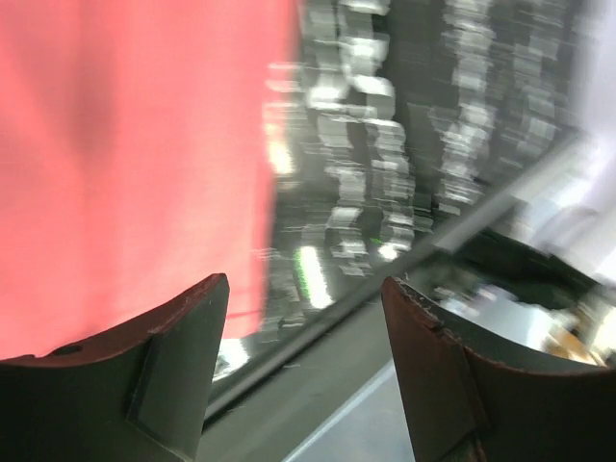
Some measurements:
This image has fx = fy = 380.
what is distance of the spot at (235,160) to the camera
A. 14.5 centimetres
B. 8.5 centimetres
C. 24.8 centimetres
C
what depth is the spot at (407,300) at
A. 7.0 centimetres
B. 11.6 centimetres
B
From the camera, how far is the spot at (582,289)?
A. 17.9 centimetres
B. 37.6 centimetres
B
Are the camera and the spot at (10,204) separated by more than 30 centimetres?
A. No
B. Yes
A
